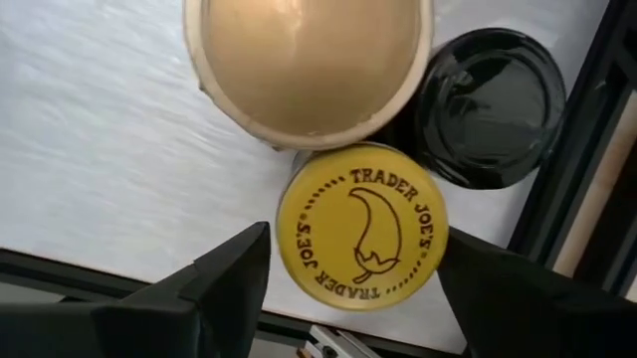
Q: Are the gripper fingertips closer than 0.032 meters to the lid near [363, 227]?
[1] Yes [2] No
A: 1
